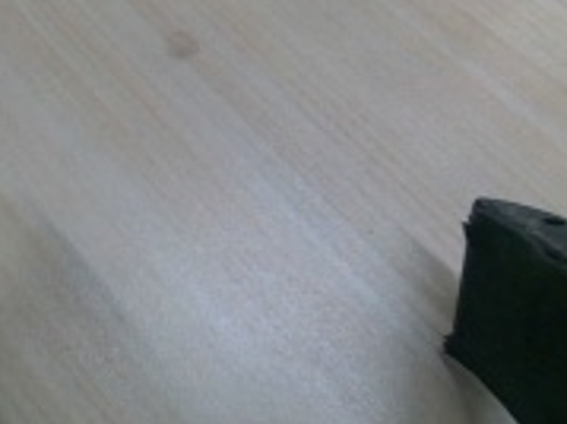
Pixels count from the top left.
<question>From where this photo was taken, how far away is point x=131, y=58 in mm? Format: JSON</question>
<answer>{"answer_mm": 124}</answer>
<question>which is deeper point x=498, y=175 or point x=552, y=419
Format: JSON</question>
<answer>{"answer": "point x=498, y=175"}</answer>
<question>Depth estimate for point x=555, y=219, please. [mm] Format: JSON</question>
<answer>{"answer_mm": 89}</answer>
<question>So is point x=438, y=39 further from the camera than 270 mm, would you say? Format: JSON</question>
<answer>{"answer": false}</answer>
<question>I want to know how far point x=527, y=226 is from the camera. [mm] Format: JSON</question>
<answer>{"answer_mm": 86}</answer>
<question>Does point x=346, y=83 lie beyond 300 mm of the camera? Format: JSON</question>
<answer>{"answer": false}</answer>
